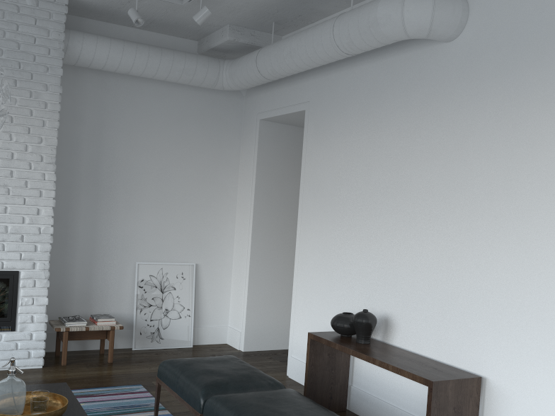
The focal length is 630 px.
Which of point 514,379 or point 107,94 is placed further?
point 107,94

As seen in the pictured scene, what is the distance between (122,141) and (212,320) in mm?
2129

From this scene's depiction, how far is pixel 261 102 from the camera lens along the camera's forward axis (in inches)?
258

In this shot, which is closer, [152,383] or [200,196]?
[152,383]

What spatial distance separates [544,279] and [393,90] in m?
1.88

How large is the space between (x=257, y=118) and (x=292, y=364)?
2.58 metres

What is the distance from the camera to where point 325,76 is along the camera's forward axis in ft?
18.0

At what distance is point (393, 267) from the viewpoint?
4.48 metres

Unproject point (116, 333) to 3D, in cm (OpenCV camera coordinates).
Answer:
(-162, 127, 633)

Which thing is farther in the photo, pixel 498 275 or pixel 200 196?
pixel 200 196

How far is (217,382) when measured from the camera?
373 centimetres

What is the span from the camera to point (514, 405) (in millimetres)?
3464

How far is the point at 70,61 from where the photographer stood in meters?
5.69

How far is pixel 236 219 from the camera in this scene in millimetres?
6929

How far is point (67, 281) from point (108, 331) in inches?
26.4

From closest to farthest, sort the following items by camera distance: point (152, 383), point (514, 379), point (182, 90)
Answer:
point (514, 379) < point (152, 383) < point (182, 90)

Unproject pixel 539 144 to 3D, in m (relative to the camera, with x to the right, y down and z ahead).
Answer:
(1.45, -0.35, 3.44)

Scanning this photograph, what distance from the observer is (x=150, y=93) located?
254 inches

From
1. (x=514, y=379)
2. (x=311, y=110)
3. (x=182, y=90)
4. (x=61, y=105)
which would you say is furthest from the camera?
(x=182, y=90)

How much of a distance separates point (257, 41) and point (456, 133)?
274cm

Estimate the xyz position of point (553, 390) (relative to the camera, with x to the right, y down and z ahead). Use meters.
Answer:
(1.46, 0.96, 3.25)

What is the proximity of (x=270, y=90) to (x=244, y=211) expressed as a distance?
1.31 m

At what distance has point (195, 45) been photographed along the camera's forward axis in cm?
665
